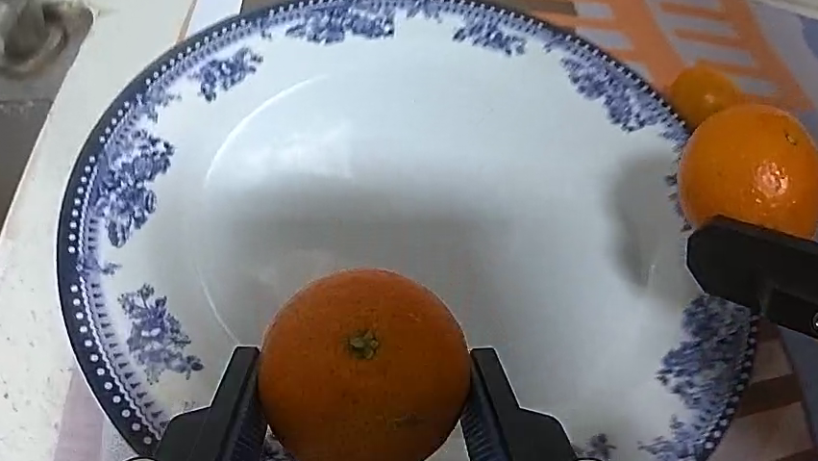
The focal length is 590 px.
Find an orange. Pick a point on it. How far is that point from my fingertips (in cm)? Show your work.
Where the fingertips would meet: at (361, 367), depth ≈ 13.1 cm
Orange: at (367, 360), depth ≈ 9.5 cm
Ahead = object depth - fingertip depth = 9.5 - 13.1 = -3.6 cm
Right of the fingertips ≈ 0.1 cm
Down from the fingertips ≈ -1.1 cm
Total distance = √(ahead² + right² + down²) = √((-3.6)² + 0.1² + (-1.1)²) = 3.8 cm
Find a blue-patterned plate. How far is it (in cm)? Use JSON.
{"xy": [463, 147], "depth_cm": 19.8}
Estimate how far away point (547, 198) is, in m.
0.186
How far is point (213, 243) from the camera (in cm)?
16.6
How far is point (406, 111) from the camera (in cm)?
20.8
